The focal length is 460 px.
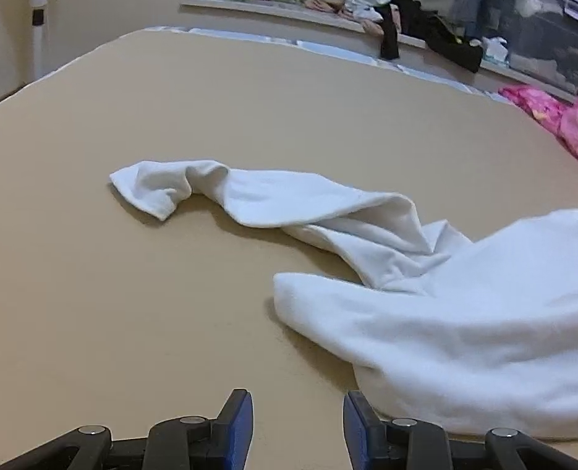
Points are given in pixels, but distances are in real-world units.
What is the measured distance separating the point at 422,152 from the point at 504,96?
3.295ft

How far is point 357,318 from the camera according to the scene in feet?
0.994

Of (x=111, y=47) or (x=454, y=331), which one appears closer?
(x=454, y=331)

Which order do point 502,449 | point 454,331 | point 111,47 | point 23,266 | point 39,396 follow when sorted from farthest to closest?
point 111,47
point 23,266
point 454,331
point 39,396
point 502,449

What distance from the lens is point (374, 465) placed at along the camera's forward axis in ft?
0.305

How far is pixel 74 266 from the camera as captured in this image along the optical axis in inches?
13.56

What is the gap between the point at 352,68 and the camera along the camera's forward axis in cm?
115.6

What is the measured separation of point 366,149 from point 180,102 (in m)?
0.301

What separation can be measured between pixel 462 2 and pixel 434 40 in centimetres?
40.9

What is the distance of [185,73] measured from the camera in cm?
85.6

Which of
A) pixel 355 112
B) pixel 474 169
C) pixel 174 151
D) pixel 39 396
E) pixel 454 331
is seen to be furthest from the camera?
pixel 355 112

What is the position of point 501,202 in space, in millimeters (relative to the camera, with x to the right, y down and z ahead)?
(305, -53, 618)

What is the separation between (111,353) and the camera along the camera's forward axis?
27.9 centimetres

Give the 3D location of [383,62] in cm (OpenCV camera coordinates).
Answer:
(28.6, -53.9, 134.0)

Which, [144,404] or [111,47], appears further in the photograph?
[111,47]

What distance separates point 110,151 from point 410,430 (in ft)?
1.691

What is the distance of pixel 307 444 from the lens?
24.9 centimetres

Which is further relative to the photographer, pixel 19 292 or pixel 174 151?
pixel 174 151

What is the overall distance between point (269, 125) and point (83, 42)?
1.534 metres

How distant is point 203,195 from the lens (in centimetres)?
46.7

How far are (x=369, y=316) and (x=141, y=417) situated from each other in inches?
6.31

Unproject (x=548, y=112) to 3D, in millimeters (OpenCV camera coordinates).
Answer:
(794, -399, 1231)

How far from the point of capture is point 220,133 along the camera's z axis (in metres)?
0.620
